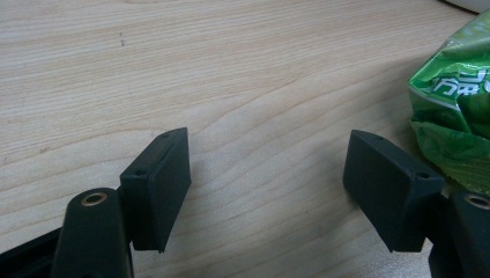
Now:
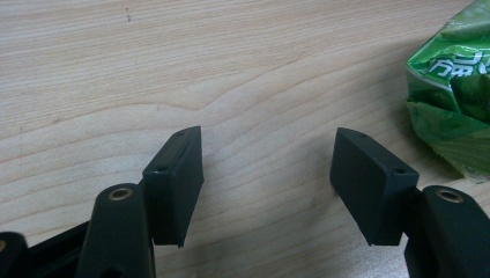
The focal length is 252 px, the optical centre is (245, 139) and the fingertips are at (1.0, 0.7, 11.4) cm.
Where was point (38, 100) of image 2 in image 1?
[26, 128]
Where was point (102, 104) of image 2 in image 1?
[92, 131]
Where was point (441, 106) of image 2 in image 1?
[449, 126]
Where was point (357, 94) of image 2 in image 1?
[358, 114]
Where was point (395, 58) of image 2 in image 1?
[394, 77]
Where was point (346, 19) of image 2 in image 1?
[341, 39]
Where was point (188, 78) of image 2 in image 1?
[183, 102]
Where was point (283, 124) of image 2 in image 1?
[284, 147]
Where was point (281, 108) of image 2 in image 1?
[281, 130]
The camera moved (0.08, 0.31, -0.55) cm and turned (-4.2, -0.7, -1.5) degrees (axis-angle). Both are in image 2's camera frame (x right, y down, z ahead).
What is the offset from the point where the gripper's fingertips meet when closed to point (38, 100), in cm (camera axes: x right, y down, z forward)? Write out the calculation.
In image 1: (26, 128)
Lens distortion: small
With the camera's turn undone = (26, 128) rotated by (4.2, 0.7, 1.5) degrees = (31, 104)
Shift in x = 31 - 38 = -7 px, too small to triangulate
Depth by eye: about 12.3 cm
Right of the camera = (x - centre x) * depth / focal length = (38 - 245) * 12.3 / 252 = -10.1 cm
Down from the camera = (y - centre y) * depth / focal length = (100 - 139) * 12.3 / 252 = -1.9 cm
From the fingertips = (right, down, depth) - fingertips = (-10.1, -1.9, 12.3) - (1.0, 0.7, 11.4) = (-11.1, -2.6, 0.9) cm
Would the fingertips close on that exact spot? no
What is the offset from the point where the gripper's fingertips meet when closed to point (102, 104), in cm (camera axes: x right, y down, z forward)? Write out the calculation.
In image 1: (92, 131)
Lens distortion: small
With the camera's turn undone = (92, 131) rotated by (4.2, 0.7, 1.5) degrees = (96, 109)
Shift in x = 96 - 102 = -6 px, too small to triangulate
Depth by eye: about 12.3 cm
Right of the camera = (x - centre x) * depth / focal length = (102 - 245) * 12.3 / 252 = -7.0 cm
Down from the camera = (y - centre y) * depth / focal length = (104 - 139) * 12.3 / 252 = -1.7 cm
From the fingertips = (right, down, depth) - fingertips = (-7.0, -1.7, 12.3) - (1.0, 0.7, 11.4) = (-8.0, -2.4, 0.9) cm
Would the fingertips close on that exact spot? no
